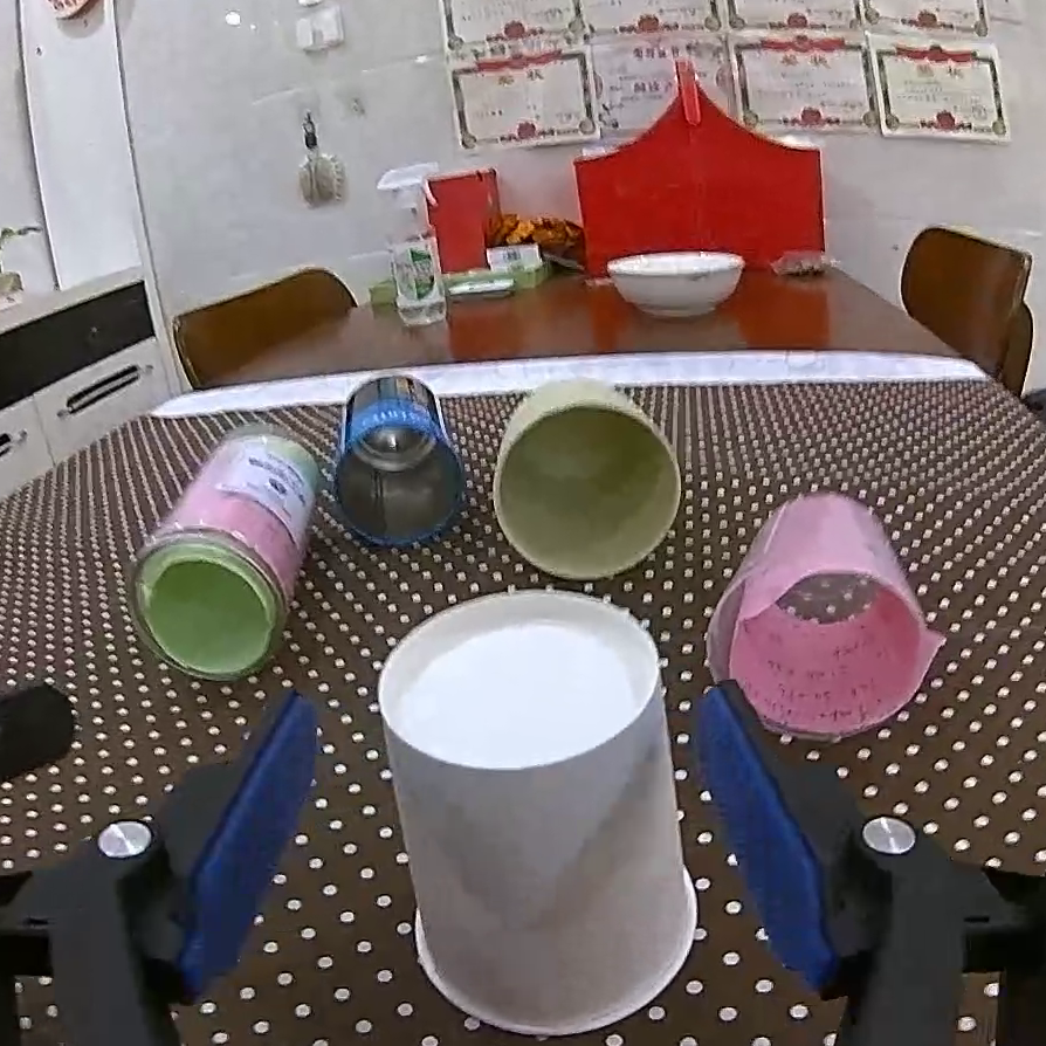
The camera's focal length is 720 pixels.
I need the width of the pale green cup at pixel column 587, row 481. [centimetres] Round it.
8 centimetres

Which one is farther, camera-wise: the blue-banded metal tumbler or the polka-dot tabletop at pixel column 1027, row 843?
the blue-banded metal tumbler

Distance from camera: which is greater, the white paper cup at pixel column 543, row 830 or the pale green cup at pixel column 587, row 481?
the pale green cup

